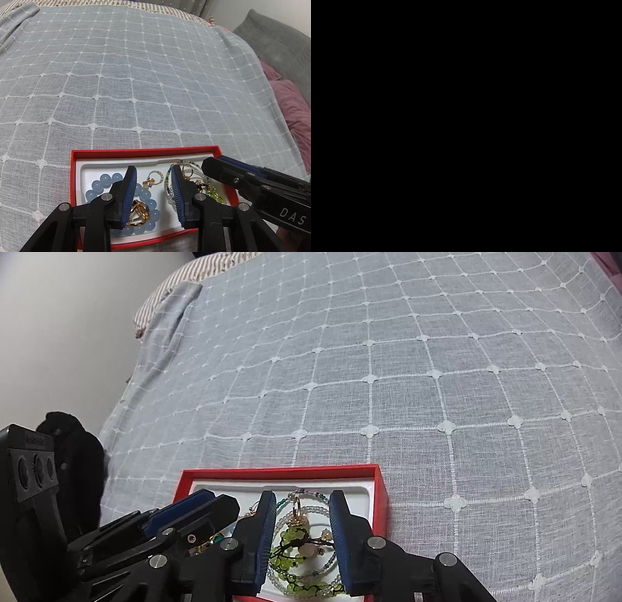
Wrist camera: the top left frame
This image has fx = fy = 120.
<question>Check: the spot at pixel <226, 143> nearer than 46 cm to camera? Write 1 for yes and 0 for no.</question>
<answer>1</answer>
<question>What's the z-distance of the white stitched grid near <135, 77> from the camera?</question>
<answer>31.9 cm</answer>
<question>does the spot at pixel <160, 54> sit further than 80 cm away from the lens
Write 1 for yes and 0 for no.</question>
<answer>0</answer>
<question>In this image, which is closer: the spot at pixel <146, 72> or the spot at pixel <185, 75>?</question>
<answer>The spot at pixel <146, 72></answer>
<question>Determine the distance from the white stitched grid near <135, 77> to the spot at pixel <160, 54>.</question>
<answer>21.6 cm</answer>
